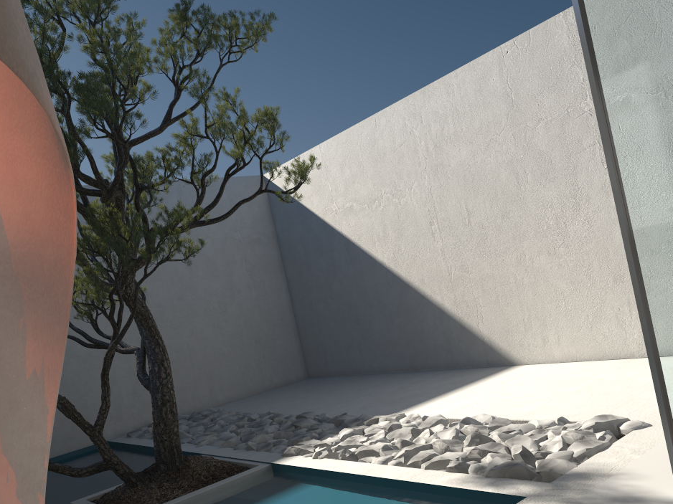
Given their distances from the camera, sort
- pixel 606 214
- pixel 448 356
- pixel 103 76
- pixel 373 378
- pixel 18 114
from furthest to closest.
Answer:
pixel 373 378 → pixel 448 356 → pixel 606 214 → pixel 103 76 → pixel 18 114

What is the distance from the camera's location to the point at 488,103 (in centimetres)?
569

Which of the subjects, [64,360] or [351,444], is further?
[64,360]

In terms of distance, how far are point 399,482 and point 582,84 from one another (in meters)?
3.48

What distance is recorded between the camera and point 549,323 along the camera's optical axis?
545 centimetres

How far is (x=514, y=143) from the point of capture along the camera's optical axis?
5532 millimetres

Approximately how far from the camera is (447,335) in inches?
250

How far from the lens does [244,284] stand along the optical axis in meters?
8.01

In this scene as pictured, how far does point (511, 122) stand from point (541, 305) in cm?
159

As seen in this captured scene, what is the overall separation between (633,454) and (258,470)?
2.26 m

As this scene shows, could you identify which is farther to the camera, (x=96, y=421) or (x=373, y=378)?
(x=373, y=378)

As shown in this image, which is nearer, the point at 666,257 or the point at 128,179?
the point at 666,257

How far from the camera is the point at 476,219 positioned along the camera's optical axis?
5.92m

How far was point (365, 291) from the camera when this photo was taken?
7.23 meters

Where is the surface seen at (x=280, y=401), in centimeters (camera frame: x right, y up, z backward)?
(-61, -161, -675)

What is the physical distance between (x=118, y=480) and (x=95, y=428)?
1.21 m

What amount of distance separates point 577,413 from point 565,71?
2.80 meters

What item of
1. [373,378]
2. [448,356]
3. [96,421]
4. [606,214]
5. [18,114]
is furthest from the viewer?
[373,378]

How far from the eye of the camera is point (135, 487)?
3867 millimetres

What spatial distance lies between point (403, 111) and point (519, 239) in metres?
1.82

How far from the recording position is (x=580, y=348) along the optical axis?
5248 millimetres

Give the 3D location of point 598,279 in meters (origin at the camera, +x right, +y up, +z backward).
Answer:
(2.10, -0.22, -5.06)

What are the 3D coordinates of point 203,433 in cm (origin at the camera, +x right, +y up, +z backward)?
(-119, -162, -555)
